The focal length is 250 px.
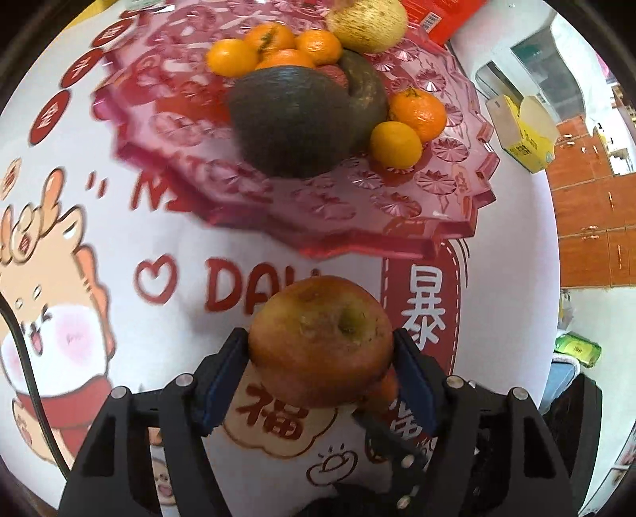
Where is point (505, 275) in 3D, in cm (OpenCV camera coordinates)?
(23.5, 0.7, 23.8)

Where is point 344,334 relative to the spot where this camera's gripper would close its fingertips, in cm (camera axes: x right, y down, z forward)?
(1.1, -1.0, -3.7)

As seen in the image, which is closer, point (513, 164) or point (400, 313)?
point (400, 313)

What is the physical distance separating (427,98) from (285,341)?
0.179m

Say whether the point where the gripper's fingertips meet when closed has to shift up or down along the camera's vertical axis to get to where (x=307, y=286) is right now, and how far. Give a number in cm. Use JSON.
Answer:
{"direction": "up", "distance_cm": 2.8}

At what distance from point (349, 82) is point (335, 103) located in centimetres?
9.2

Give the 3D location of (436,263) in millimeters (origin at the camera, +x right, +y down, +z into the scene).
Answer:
(103, -6, 193)

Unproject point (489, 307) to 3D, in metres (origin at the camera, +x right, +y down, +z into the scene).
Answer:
(0.194, 0.042, 0.222)

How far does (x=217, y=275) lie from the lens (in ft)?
0.445

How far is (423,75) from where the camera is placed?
15.9cm

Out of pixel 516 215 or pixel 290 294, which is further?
pixel 516 215

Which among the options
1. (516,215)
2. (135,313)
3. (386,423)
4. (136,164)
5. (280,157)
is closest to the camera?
(136,164)

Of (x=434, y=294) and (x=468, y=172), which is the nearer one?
(x=468, y=172)

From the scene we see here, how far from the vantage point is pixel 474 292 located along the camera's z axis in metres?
0.212

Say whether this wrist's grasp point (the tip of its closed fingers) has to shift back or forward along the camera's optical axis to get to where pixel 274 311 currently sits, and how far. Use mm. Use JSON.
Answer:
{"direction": "back", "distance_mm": 34}

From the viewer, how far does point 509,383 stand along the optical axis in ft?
0.807

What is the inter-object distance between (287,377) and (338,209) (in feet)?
0.240

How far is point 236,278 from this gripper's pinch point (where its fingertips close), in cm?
5.6

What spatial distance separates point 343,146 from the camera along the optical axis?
0.102 metres

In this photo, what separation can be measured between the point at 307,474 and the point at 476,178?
25.1cm

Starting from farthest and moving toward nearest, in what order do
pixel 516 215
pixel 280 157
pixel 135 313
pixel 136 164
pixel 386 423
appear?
pixel 516 215 → pixel 386 423 → pixel 135 313 → pixel 280 157 → pixel 136 164

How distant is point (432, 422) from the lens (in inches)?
2.39

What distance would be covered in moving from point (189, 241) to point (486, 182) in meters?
0.193

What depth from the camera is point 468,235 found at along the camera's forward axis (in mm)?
109

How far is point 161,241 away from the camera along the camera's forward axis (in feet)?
0.409

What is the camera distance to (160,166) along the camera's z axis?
67 mm
